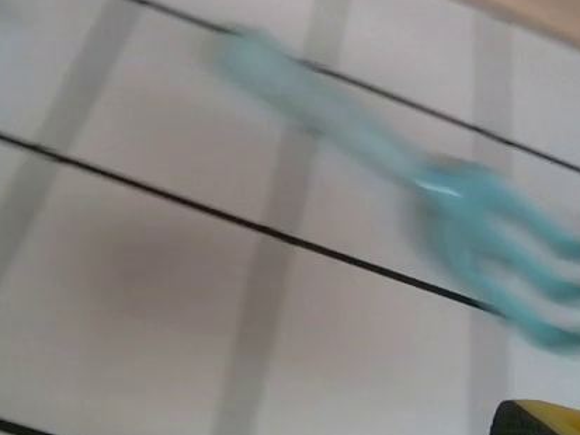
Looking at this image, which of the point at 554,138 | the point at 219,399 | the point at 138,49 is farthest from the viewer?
the point at 554,138

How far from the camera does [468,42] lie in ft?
1.11

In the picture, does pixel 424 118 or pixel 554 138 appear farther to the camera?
pixel 554 138

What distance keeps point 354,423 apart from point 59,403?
4.18 inches

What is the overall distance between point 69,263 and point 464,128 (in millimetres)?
211

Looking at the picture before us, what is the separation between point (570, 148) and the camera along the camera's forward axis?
0.32m

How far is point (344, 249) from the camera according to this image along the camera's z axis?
24.2 centimetres

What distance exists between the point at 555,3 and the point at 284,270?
27.8 cm

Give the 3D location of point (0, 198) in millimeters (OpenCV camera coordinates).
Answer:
(-109, -7, 200)

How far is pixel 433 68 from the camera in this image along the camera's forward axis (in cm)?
31.7

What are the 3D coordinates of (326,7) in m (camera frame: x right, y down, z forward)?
(0.020, -0.116, 0.311)

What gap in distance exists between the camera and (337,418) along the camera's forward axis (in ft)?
0.68

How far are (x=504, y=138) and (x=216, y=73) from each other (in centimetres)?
15.9

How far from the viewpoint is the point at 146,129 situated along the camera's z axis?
0.23 m

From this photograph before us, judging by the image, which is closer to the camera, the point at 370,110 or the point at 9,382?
the point at 9,382

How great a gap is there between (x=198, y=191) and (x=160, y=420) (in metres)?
0.09

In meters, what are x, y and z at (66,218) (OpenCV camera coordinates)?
(-0.086, 0.000, 0.205)

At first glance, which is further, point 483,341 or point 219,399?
point 483,341

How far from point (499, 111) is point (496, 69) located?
32 mm

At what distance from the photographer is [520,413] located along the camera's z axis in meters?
0.09

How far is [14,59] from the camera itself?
0.752 ft

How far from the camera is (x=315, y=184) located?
0.828 ft

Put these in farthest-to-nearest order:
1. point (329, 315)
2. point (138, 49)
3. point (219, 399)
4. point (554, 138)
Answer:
point (554, 138) → point (138, 49) → point (329, 315) → point (219, 399)
